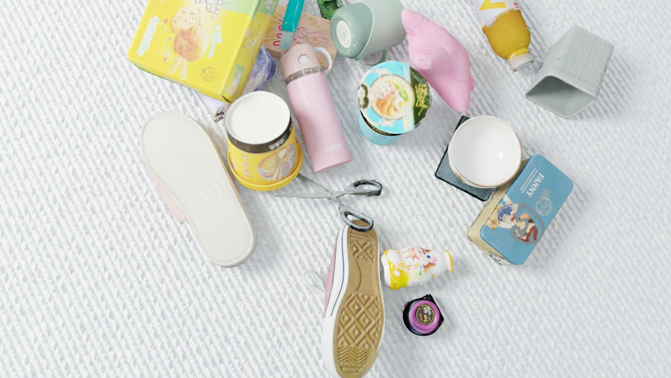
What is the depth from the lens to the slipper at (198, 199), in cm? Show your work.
Opposite edges: (158, 113), (236, 266)
Actual size parallel to the image plane: about 26.7 cm
Size in the image = sqrt((236 - 158)^2 + (266 - 113)^2) = 172 px
Focal length: about 480 px
Depth = focal length * actual size / size in the image = 480 * 26.7 / 172 = 74.5 cm
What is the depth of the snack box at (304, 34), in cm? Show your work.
Opposite edges: (265, 36), (337, 54)
Actual size parallel to the image plane: about 12.7 cm
Size in the image = sqrt((337 - 265)^2 + (54 - 36)^2) = 74 px
Depth = focal length * actual size / size in the image = 480 * 12.7 / 74 = 82.4 cm
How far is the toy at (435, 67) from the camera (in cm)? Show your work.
Opposite edges: (401, 12), (471, 90)
Actual size parallel to the image plane: about 16.7 cm
Size in the image = sqrt((471 - 401)^2 + (90 - 12)^2) = 105 px
Depth = focal length * actual size / size in the image = 480 * 16.7 / 105 = 76.3 cm
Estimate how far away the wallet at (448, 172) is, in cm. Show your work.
Opposite edges: (468, 117), (437, 178)
Actual size parallel to the image plane: about 11.5 cm
Size in the image = sqrt((468 - 437)^2 + (178 - 117)^2) = 68 px
Depth = focal length * actual size / size in the image = 480 * 11.5 / 68 = 81.2 cm
